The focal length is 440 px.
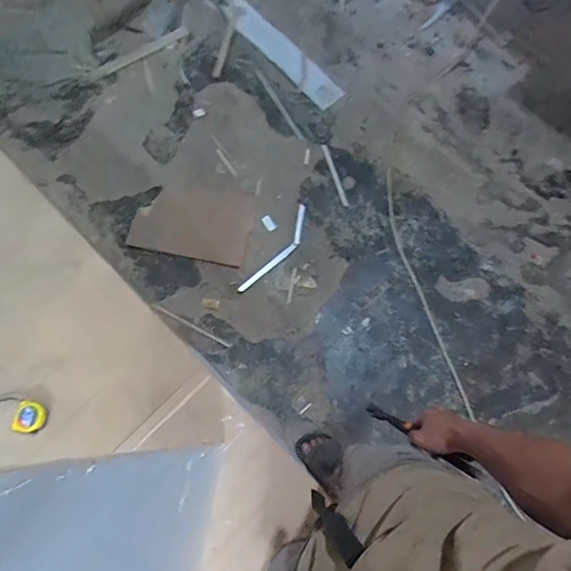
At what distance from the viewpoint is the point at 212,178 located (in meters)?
1.676

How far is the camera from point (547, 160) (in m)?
1.504

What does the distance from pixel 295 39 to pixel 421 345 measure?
1562 millimetres

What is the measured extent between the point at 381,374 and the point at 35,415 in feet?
3.142

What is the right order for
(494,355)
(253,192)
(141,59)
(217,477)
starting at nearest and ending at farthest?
(217,477), (494,355), (253,192), (141,59)

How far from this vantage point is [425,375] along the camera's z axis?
1.387m

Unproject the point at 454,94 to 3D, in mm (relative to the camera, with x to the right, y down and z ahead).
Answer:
(619, -697, 1609)

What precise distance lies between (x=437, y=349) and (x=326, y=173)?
0.744 m

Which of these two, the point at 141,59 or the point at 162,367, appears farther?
the point at 141,59

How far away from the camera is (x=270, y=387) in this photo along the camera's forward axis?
1.397 metres

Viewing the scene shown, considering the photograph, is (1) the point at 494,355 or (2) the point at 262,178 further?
(2) the point at 262,178

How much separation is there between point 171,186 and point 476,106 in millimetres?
1180

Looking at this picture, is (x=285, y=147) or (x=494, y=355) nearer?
(x=494, y=355)

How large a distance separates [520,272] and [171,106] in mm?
1432

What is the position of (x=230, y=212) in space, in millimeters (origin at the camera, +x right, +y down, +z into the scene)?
(-199, -264, 1588)

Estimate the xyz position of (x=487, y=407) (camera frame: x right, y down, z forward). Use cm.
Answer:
(61.5, 37.0, 133.6)

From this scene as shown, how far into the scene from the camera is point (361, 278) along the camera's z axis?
1.513 m

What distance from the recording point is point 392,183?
5.242 ft

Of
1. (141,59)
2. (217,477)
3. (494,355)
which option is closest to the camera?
(217,477)

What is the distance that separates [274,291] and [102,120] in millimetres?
989

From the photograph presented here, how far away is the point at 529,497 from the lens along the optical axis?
1.458 feet

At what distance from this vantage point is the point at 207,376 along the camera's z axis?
1059 millimetres

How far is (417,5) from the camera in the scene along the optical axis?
1.765 meters
